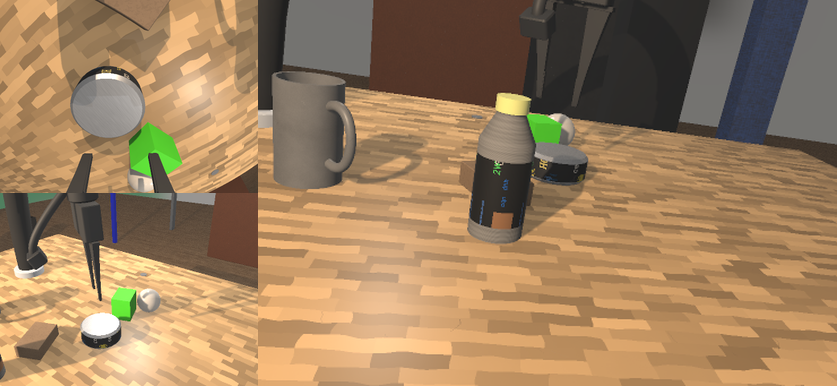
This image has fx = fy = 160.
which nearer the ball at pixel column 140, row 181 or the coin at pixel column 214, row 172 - the ball
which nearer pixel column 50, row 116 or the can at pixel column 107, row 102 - the can at pixel column 107, row 102
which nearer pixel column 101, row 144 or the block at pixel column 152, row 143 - the block at pixel column 152, row 143
